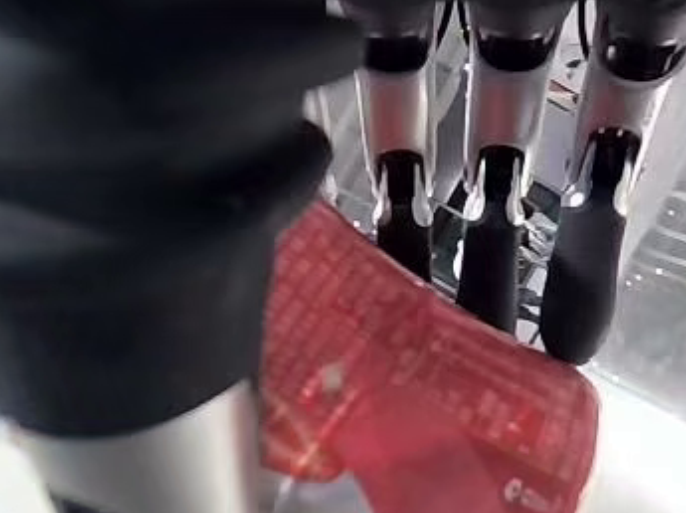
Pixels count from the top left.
Going straight from the surface at 484,22 to the surface at 408,18 covers 1.6 cm.
The picture puts the surface at 400,160 at a depth of 16.0 cm.
Of the surface at 408,18 and the surface at 90,476, the more remote from the camera is the surface at 408,18.
With the surface at 162,217 set to zero depth, the surface at 484,22 sits at 7.4 cm.
The surface at 112,508 has a depth from the camera of 7.0 cm.
